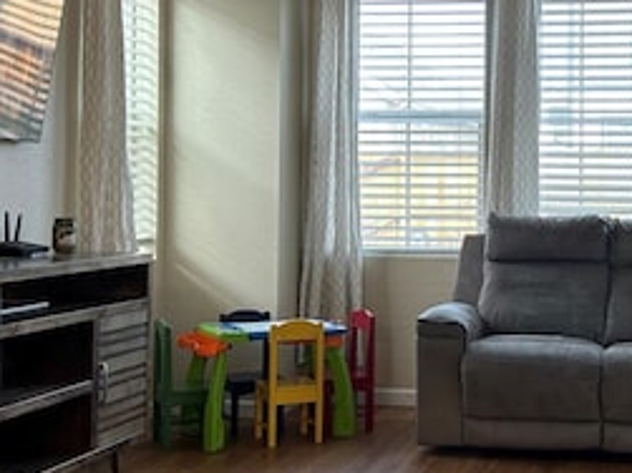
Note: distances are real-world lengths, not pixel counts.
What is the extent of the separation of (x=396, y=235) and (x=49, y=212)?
1823 mm

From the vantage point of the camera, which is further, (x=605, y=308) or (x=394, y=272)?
(x=394, y=272)

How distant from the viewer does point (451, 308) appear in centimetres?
464

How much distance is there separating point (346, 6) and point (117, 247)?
1777 millimetres

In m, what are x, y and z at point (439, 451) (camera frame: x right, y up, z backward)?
(0.53, -0.93, -4.55)

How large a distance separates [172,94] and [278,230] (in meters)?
0.87

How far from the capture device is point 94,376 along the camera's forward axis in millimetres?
3915

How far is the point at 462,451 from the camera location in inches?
178

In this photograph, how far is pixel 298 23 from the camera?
216 inches

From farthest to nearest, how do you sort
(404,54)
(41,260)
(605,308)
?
(404,54) > (605,308) > (41,260)

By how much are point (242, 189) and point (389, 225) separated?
798mm

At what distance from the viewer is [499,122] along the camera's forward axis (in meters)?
5.25

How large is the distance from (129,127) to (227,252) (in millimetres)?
777

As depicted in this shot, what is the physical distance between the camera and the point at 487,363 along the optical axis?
433 centimetres

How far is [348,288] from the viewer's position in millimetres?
5466

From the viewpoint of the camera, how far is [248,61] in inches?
209

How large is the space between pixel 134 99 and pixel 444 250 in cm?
172

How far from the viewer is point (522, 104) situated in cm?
523

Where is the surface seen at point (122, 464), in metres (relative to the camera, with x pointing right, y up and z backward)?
(-0.73, -0.88, -4.32)

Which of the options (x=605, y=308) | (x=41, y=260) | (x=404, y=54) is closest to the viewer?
(x=41, y=260)

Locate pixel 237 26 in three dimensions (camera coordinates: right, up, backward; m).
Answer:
(-0.38, 1.05, -5.30)

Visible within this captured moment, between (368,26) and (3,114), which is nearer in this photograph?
(3,114)

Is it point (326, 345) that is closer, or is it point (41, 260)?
point (41, 260)
